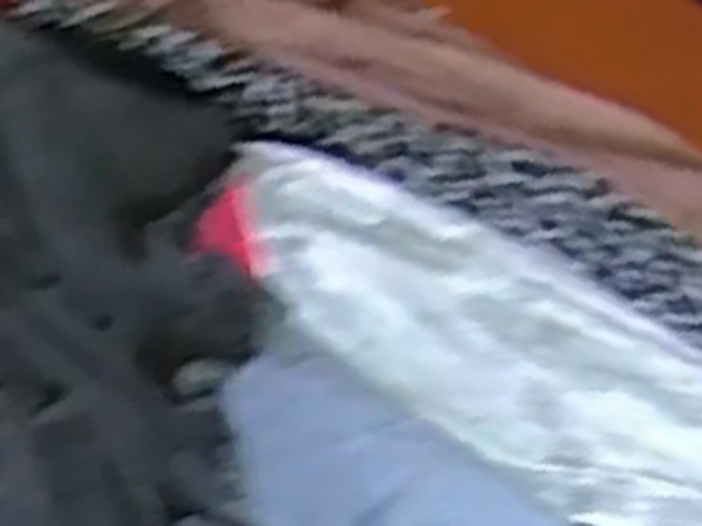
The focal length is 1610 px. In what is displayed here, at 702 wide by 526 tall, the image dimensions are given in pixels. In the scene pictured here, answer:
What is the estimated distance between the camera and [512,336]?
99.7 cm

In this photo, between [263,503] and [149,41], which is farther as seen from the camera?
[149,41]

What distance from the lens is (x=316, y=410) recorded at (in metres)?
0.90

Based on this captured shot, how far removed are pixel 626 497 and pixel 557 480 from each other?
0.04m

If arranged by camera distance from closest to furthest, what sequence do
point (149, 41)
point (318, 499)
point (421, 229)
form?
point (318, 499) < point (421, 229) < point (149, 41)

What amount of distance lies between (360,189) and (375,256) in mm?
56

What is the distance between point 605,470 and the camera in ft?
3.04

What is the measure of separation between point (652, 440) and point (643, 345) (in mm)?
58

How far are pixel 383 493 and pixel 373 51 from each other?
0.40 meters

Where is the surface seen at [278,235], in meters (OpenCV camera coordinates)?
(-0.044, -0.016, 0.961)

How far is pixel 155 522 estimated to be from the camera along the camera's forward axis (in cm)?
87.0

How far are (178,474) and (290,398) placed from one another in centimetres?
7.6

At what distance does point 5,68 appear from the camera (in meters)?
1.04

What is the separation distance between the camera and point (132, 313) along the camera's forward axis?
936 mm

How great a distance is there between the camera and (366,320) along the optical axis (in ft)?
3.16

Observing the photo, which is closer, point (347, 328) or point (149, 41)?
point (347, 328)

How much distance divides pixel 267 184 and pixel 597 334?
22.0cm

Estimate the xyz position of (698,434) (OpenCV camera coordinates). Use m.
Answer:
(0.202, 0.100, 0.943)

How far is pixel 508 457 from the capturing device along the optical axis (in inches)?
36.71

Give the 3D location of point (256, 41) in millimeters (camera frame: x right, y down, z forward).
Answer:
(-68, -159, 1154)

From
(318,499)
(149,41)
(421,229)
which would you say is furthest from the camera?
(149,41)

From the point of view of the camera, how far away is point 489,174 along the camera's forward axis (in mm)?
1052

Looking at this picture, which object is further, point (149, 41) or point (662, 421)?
point (149, 41)
